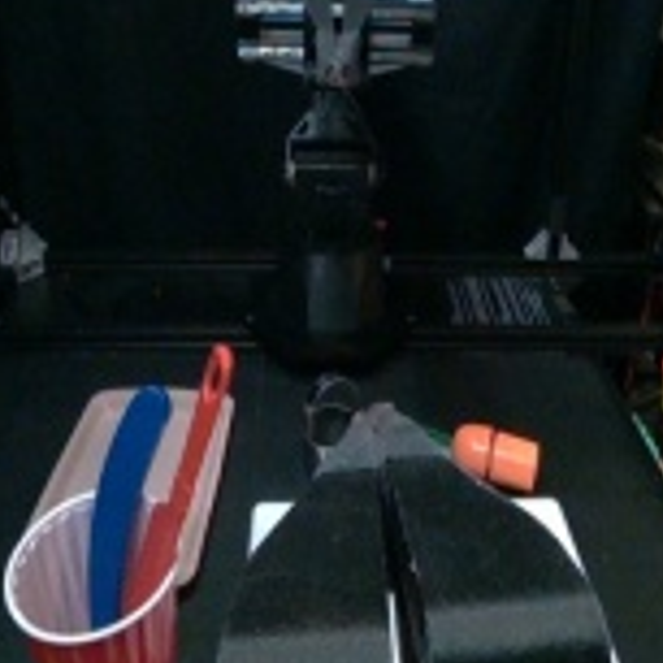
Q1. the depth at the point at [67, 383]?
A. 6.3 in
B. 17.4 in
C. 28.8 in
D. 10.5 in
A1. C.

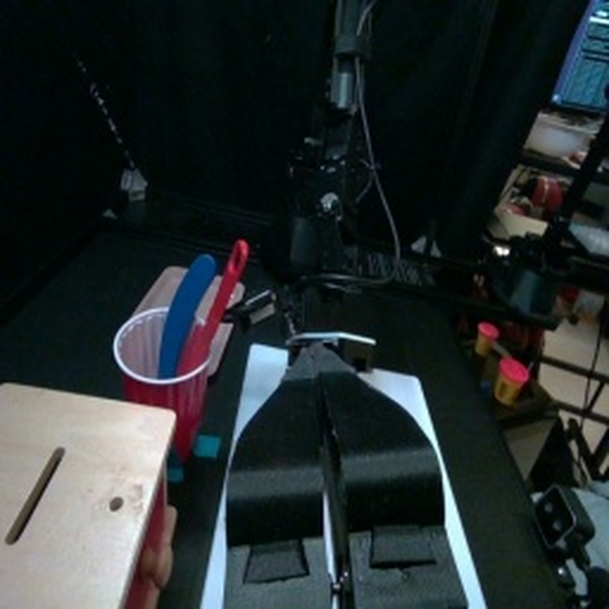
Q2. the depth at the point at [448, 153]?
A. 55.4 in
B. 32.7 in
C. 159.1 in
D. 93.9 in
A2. B.

